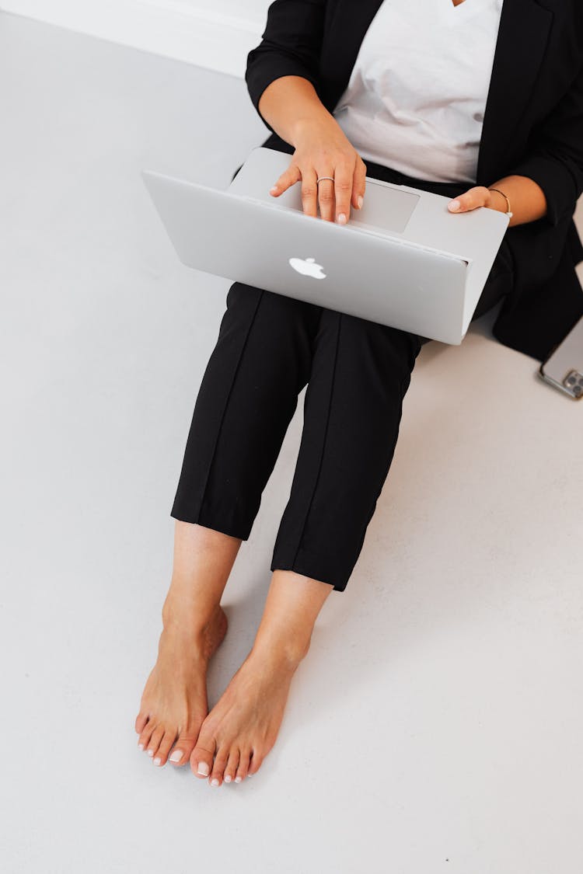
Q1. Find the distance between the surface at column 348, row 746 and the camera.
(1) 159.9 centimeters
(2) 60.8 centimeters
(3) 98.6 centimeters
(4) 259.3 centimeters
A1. 1

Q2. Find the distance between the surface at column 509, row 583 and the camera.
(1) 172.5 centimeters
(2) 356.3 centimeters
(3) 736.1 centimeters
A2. 1

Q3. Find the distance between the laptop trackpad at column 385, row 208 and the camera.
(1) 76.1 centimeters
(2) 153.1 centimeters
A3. 2

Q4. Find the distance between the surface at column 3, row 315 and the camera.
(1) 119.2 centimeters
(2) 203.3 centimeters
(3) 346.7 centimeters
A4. 2

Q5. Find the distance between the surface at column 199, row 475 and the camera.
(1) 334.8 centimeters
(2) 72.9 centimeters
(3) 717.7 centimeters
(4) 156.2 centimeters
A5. 4

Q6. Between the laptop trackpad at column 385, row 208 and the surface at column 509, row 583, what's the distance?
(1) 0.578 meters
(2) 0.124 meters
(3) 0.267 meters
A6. 1

